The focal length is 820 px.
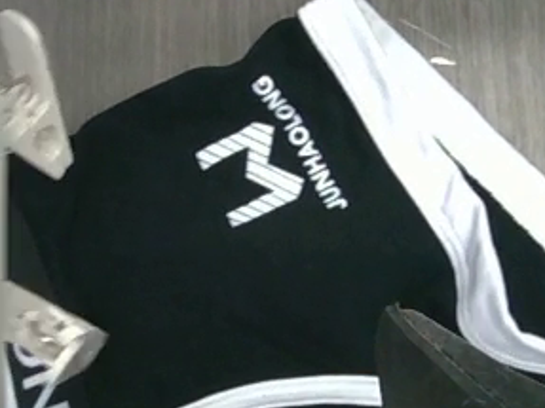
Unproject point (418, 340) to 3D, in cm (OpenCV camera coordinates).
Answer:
(2.1, 2.0, 12.4)

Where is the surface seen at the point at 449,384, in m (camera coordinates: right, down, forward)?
(0.023, 0.024, 0.110)

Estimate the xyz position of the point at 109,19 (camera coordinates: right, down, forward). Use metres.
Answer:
(-0.065, -0.072, 0.321)

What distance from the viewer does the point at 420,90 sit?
284mm

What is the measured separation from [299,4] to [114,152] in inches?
3.45

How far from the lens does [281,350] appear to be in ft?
0.913

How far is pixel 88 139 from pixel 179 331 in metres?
0.081

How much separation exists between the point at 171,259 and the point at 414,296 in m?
0.085

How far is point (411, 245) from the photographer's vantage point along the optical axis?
0.278 metres

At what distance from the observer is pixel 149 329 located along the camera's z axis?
28.7cm

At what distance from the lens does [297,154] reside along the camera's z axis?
291 mm

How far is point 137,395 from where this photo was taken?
11.16 inches

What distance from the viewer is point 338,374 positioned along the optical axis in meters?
0.274

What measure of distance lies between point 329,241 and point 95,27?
0.417ft

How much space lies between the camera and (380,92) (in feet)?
0.936

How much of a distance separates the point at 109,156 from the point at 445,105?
0.397ft

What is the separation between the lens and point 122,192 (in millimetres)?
299
